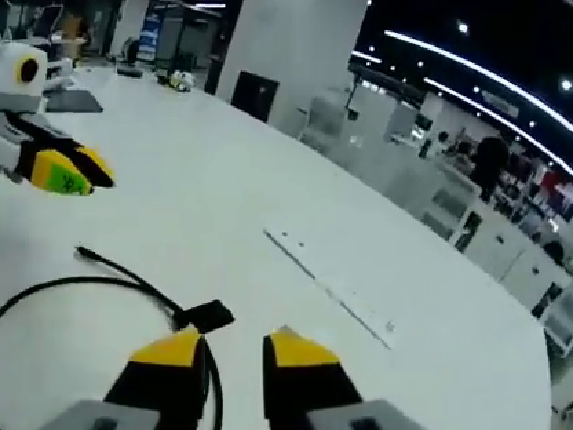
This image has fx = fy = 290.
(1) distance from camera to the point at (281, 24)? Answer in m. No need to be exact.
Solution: 2.60 metres.
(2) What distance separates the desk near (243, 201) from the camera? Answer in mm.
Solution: Looks like 547 millimetres.
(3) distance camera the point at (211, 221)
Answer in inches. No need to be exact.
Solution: Estimated at 18 inches.
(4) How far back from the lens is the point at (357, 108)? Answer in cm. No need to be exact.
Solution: It's 236 centimetres away.
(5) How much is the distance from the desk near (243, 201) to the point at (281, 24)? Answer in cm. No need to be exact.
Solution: 286 centimetres
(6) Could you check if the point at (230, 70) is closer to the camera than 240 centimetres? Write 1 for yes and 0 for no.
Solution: 0
